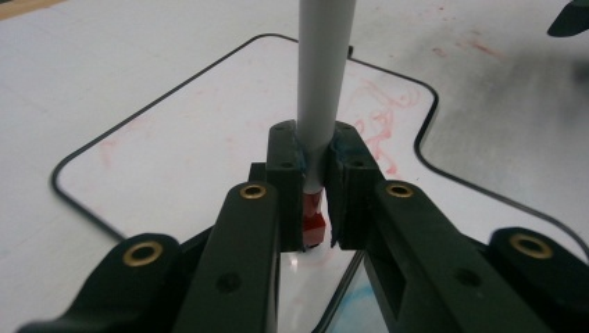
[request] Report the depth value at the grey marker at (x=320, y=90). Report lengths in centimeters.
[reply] 8.4cm, roughly.
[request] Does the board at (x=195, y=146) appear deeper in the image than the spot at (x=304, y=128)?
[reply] Yep
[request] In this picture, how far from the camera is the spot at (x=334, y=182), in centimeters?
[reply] Maybe 9.1cm.
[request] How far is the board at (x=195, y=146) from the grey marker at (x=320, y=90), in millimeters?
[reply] approx 113mm
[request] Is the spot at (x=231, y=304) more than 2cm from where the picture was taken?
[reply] Yep
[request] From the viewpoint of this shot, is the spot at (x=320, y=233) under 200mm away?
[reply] Yep
